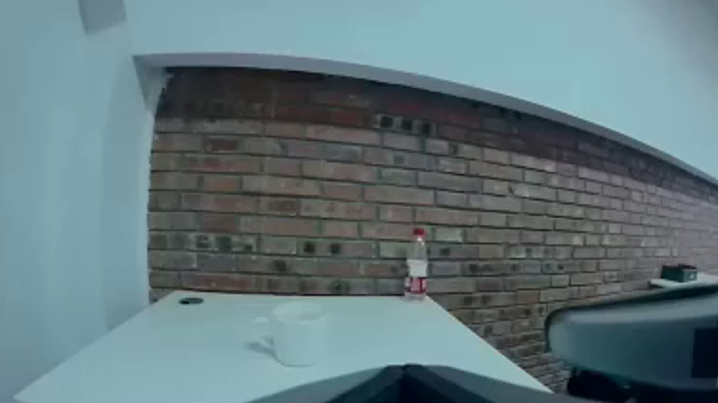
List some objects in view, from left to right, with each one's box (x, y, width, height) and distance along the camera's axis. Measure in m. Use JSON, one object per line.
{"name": "white mug", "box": [254, 302, 74, 65], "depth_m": 0.444}
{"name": "plastic bottle", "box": [403, 227, 25, 73], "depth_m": 0.852}

